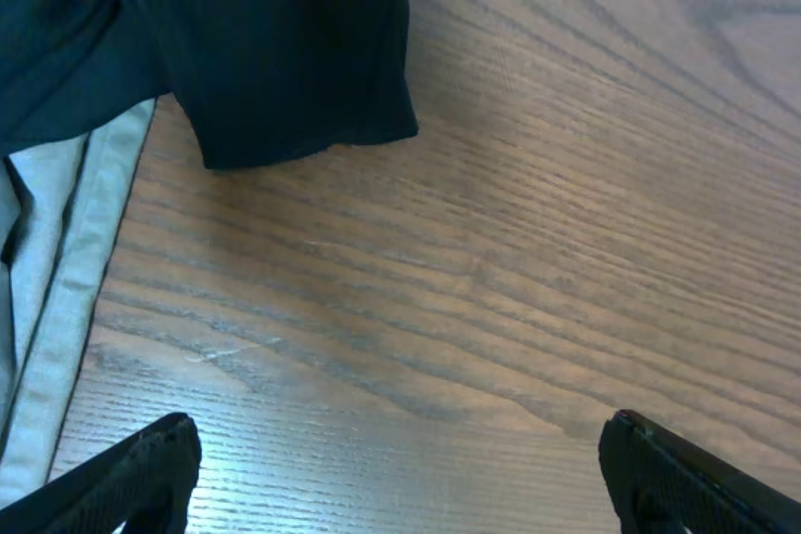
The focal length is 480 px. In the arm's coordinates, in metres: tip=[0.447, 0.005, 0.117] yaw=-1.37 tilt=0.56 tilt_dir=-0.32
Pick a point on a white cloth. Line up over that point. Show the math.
White cloth: pixel (67, 254)
Spot straight below the gripper: (316, 348)
Gap right in the picture ≈ -0.095 m
Gap up in the picture ≈ 0.040 m
Picture right, in the arm's axes = (cos(yaw), sin(yaw)) = (cos(-1.37), sin(-1.37)) = (0.199, -0.980)
Picture up, in the arm's axes = (-sin(yaw), cos(yaw)) = (0.980, 0.199)
Move = gap right × picture right + gap up × picture up = -0.095 × (0.199, -0.980) + 0.040 × (0.980, 0.199) = (0.020, 0.101) m
New position = tip + move = (0.447, 0.005) + (0.020, 0.101) = (0.467, 0.106) m
Length of the move = √(0.020² + 0.101²) = 0.103 m
Lined up to begin with (within 0.02 m)? 0.103 ≥ 0.02, so no
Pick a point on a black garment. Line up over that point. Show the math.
Black garment: pixel (282, 68)
Spot straight below the gripper: (316, 348)
Gap right in the picture ≈ -0.018 m
Gap up in the picture ≈ 0.111 m
Picture right, in the arm's axes = (cos(yaw), sin(yaw)) = (cos(-1.37), sin(-1.37)) = (0.199, -0.980)
Picture up, in the arm's axes = (-sin(yaw), cos(yaw)) = (0.980, 0.199)
Move = gap right × picture right + gap up × picture up = -0.018 × (0.199, -0.980) + 0.111 × (0.980, 0.199) = (0.105, 0.040) m
New position = tip + move = (0.447, 0.005) + (0.105, 0.040) = (0.552, 0.045) m
Length of the move = √(0.105² + 0.040²) = 0.112 m
Lined up to begin with (within 0.02 m)? 0.112 ≥ 0.02, so no
